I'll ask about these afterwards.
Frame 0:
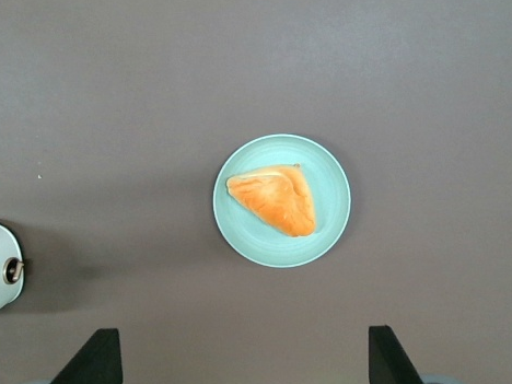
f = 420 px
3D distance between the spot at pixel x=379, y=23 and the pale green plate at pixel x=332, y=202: 26.3 cm
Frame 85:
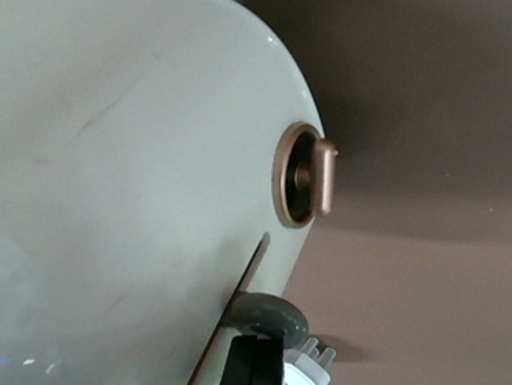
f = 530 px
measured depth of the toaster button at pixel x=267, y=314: 15.2 cm
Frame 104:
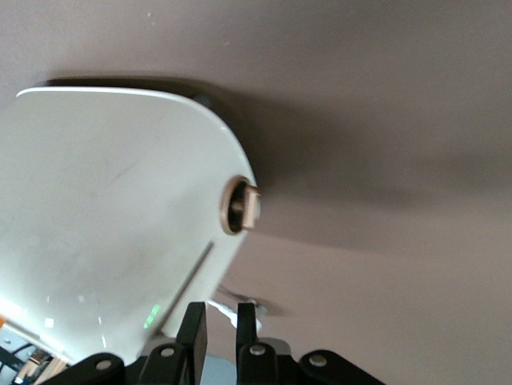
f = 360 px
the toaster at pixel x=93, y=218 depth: 16.9 cm
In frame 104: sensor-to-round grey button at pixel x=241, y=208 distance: 23.3 cm
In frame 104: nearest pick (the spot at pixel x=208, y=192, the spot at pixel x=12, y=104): The spot at pixel x=208, y=192
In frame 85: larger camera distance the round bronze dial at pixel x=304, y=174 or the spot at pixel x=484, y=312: The spot at pixel x=484, y=312
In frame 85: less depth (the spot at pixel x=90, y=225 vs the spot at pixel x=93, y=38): The spot at pixel x=90, y=225
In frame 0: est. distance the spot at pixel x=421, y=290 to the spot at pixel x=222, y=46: 47.8 cm
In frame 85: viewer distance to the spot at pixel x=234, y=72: 17.3 cm
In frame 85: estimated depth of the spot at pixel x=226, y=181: 16.3 cm
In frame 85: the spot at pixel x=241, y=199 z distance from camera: 16.9 cm
